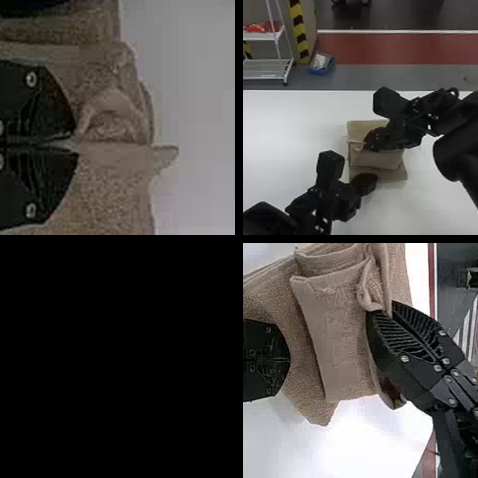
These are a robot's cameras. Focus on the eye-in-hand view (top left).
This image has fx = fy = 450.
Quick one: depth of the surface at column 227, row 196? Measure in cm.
34.8 centimetres.
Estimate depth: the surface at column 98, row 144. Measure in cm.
26.0 centimetres.
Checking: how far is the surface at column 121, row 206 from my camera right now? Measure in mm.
275 millimetres.
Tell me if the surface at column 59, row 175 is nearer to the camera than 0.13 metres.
No.
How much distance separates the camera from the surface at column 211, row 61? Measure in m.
0.316 metres.
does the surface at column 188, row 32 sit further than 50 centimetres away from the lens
No.
